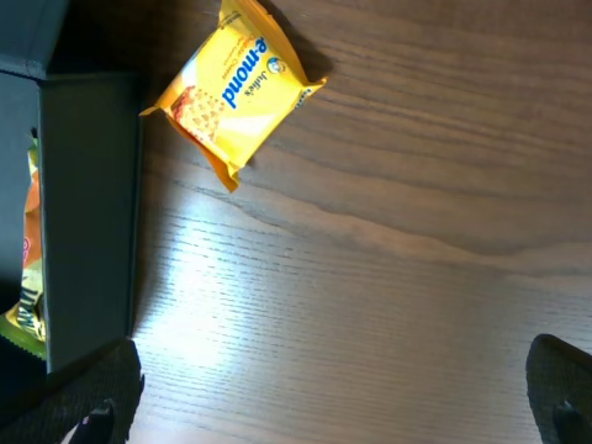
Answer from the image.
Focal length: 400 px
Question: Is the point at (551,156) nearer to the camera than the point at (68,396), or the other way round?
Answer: Looks like the point at (68,396).

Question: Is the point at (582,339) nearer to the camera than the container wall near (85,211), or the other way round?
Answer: Looks like the container wall near (85,211).

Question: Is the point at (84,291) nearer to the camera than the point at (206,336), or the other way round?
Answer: Looks like the point at (84,291).

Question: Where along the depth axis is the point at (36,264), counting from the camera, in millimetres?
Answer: I'd say 211 millimetres.

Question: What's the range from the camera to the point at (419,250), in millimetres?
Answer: The point at (419,250) sits about 241 millimetres away.

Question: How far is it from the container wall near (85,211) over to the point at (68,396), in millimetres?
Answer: approx 127 millimetres

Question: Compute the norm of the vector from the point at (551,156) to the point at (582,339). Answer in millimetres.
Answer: Roughly 137 millimetres in a straight line.

